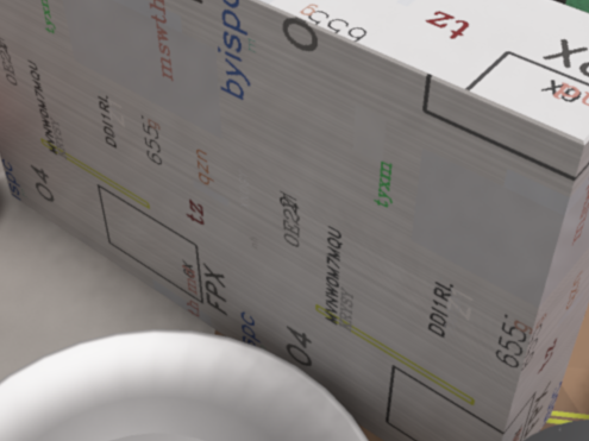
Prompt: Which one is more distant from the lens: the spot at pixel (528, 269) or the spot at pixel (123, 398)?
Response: That would be the spot at pixel (123, 398).

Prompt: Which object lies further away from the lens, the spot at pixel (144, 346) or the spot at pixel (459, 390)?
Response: the spot at pixel (144, 346)

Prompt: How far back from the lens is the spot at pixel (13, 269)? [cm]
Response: Roughly 49.7 cm from the viewpoint.

